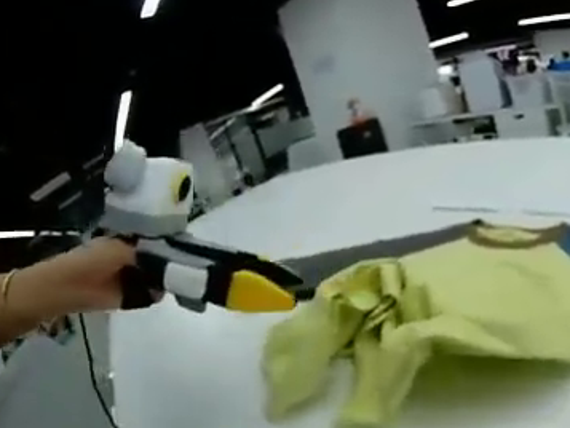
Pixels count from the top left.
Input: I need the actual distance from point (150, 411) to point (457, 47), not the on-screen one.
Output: 6.03 metres.
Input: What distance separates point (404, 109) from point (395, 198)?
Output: 2.57 metres.
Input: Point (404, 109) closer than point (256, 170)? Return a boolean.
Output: True
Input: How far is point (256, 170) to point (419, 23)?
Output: 3.34 metres.
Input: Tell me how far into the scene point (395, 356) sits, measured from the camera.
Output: 0.18 metres.
